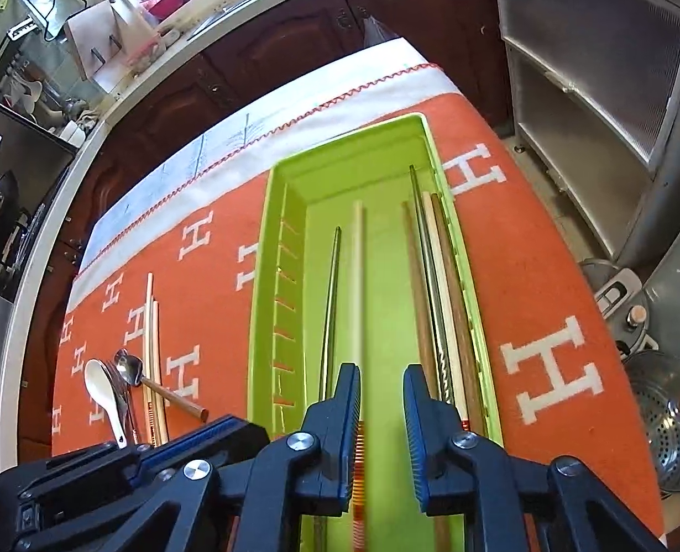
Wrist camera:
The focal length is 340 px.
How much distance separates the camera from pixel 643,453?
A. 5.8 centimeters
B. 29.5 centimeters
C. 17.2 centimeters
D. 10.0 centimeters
D. 10.0 centimeters
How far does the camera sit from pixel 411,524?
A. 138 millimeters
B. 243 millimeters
A. 138 millimeters
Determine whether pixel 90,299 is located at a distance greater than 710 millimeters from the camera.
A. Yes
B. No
B. No
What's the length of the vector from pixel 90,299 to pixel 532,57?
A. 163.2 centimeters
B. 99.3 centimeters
B. 99.3 centimeters
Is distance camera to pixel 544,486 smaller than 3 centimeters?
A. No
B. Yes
A. No
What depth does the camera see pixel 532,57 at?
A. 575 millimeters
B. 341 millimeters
A. 575 millimeters
